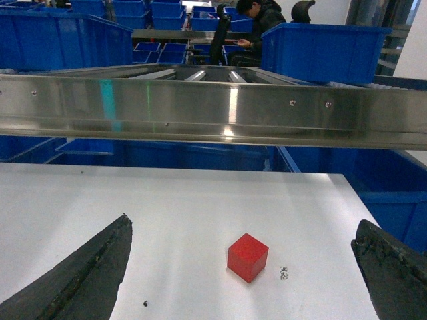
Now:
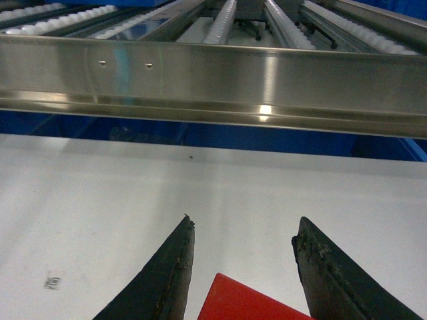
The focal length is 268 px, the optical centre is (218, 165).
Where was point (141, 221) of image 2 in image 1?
[16, 216]
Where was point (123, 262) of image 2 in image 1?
out of view
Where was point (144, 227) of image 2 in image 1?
[16, 220]
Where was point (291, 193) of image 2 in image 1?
[156, 195]
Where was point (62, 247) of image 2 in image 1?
out of view
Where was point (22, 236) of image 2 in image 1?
out of view
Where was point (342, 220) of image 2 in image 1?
[191, 211]
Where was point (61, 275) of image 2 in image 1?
out of view
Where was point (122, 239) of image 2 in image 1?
out of view
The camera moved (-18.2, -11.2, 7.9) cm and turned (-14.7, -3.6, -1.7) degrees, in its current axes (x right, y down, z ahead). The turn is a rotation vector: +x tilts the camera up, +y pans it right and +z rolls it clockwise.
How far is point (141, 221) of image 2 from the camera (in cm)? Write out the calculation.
In image 1: (16, 216)
Lens distortion: small
Corrected for the turn = (16, 216) rotated by (14.7, 3.6, 1.7) degrees = (43, 140)
Parallax in x = 43 - 141 = -98 px
Pixels from centre = 43 - 218 = -175 px
Depth = (focal length * move right - pixels from centre * move ahead) / parallax = (268 * (-18.2) - (-175) * 7.9) / (-98) = (-4877.6 - (-1382.5)) / (-98) = -3495.1 / (-98) = 35.7 cm
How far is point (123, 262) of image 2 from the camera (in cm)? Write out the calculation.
In image 1: out of view, so can't triangulate
Depth by eye ≈ 31.2 cm
